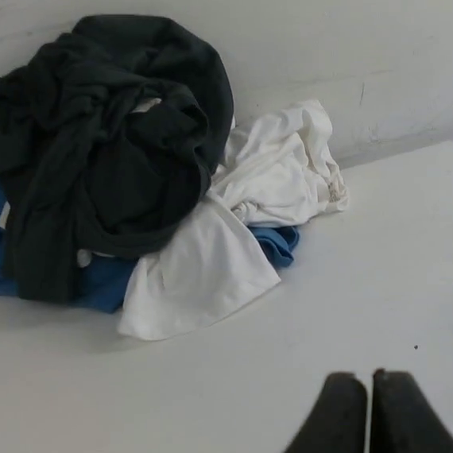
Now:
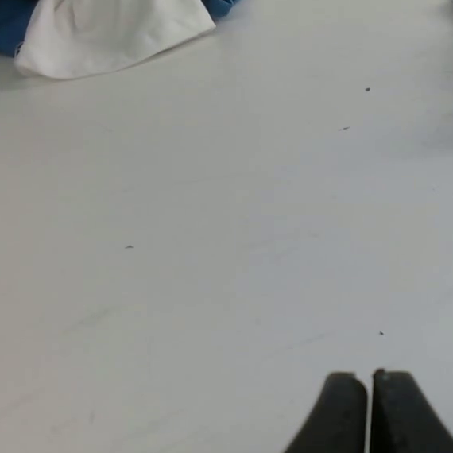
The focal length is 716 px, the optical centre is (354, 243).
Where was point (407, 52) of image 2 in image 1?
[446, 305]
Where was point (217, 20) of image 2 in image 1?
[281, 272]
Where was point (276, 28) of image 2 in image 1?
[331, 276]
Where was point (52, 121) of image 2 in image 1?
[152, 387]
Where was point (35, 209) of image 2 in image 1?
out of view
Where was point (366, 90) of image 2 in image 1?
[415, 348]
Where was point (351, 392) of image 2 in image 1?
on the gripper
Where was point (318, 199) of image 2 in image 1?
out of view
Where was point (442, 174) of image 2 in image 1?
out of view
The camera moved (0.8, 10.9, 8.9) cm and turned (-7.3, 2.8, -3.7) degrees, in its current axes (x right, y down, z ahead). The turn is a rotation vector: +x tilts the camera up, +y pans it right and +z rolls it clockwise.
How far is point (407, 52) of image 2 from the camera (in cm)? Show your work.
Match in image 1: (446, 305)
Lens distortion: small
Corrected for the turn = (446, 305) rotated by (7.3, -2.8, 3.7) degrees = (409, 218)
Parallax in y = 218 − 52 = 166 px
Pixels from centre = 218 − 243 = -25 px
Depth = (focal length × move down − pixels from centre × move ahead) / parallax = (716 × 10.9 − (-25) × 8.9) / 166 = (7804.4 − (-222.5)) / 166 = 8026.9 / 166 = 48.4 cm
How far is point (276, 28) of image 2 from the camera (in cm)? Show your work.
Match in image 1: (331, 276)
Lens distortion: small
Corrected for the turn = (331, 276) rotated by (7.3, -2.8, 3.7) degrees = (297, 182)
Parallax in y = 182 − 28 = 154 px
Pixels from centre = 182 − 243 = -61 px
Depth = (focal length × move down − pixels from centre × move ahead) / parallax = (716 × 10.9 − (-61) × 8.9) / 154 = (7804.4 − (-542.9)) / 154 = 8347.3 / 154 = 54.2 cm
